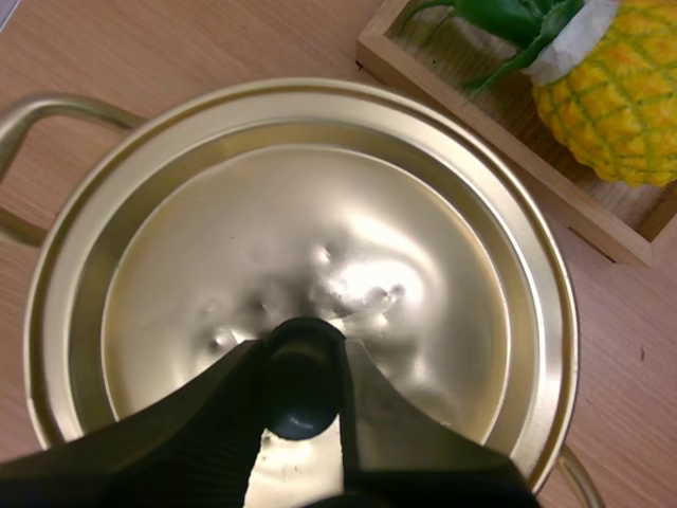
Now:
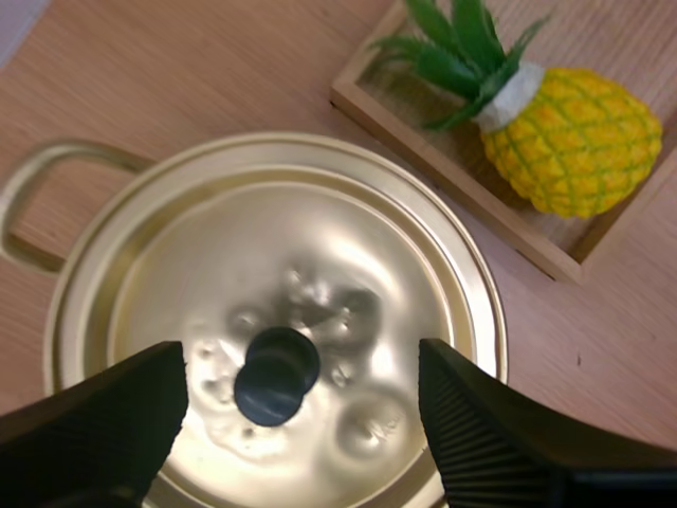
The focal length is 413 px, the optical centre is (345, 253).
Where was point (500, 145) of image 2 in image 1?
[559, 99]
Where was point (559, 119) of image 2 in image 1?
[637, 60]
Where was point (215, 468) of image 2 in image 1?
hidden
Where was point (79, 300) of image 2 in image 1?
[68, 282]
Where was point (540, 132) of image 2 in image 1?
[611, 78]
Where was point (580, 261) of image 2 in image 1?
[650, 239]
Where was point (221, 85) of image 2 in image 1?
[232, 46]
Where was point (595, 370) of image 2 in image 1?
[661, 367]
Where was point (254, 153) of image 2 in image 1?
[269, 106]
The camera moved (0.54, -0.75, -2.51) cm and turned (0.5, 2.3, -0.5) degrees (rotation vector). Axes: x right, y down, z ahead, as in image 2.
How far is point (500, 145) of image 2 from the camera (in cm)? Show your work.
In image 1: (559, 99)
Lens distortion: small
With the camera's turn undone = (559, 99) rotated by (-0.5, -2.3, 0.5) degrees = (539, 108)
Shift in x = 539 − 500 = 39 px
Pixels from centre = 539 − 345 = 194 px
Depth = (focal length × move right − pixels from centre × move ahead) ÷ shift = (413 × 0.54 − 194 × (-2.51)) ÷ 39 = (223.02 − (-486.94)) ÷ 39 = 709.96 ÷ 39 = 18.2 cm
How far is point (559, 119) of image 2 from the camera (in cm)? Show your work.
In image 1: (637, 60)
Lens distortion: small
With the camera's turn undone = (637, 60) rotated by (-0.5, -2.3, 0.5) degrees = (613, 72)
Shift in x = 613 − 559 = 54 px
Pixels from centre = 613 − 345 = 268 px
Depth = (focal length × move right − pixels from centre × move ahead) ÷ shift = (413 × 0.54 − 268 × (-2.51)) ÷ 54 = (223.02 − (-672.68)) ÷ 54 = 895.7 ÷ 54 = 16.6 cm
